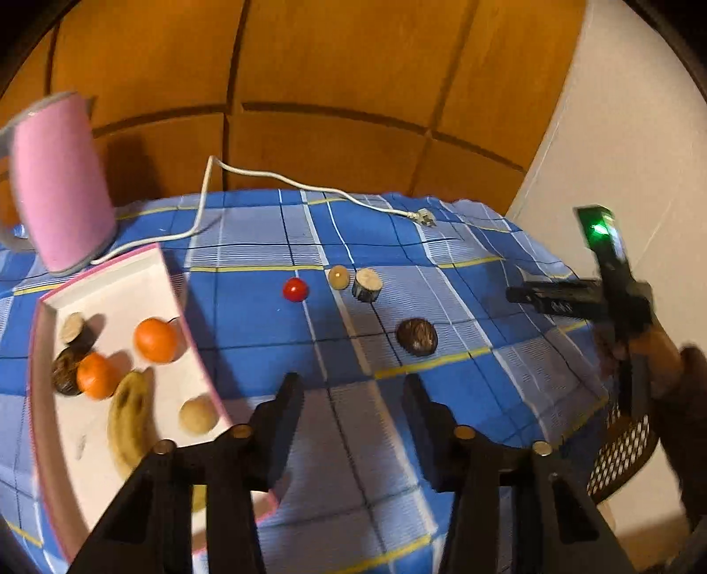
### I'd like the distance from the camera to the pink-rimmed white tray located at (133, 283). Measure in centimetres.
About 23.9 cm from the camera.

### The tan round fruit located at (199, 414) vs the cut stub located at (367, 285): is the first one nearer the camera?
Yep

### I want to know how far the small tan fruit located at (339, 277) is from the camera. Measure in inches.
The camera is 12.1 in from the small tan fruit located at (339, 277).

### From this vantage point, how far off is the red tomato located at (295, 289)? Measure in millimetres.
The camera is 277 mm from the red tomato located at (295, 289).

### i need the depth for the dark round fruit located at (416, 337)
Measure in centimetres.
Roughly 26.7 cm from the viewpoint.

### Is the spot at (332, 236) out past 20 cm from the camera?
Yep

